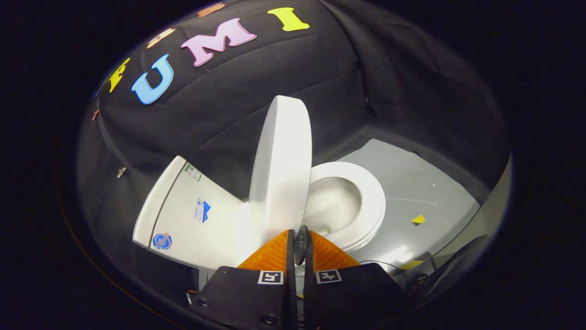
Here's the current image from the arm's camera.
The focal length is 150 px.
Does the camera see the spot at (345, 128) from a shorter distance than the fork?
There isn't a fork in this view.
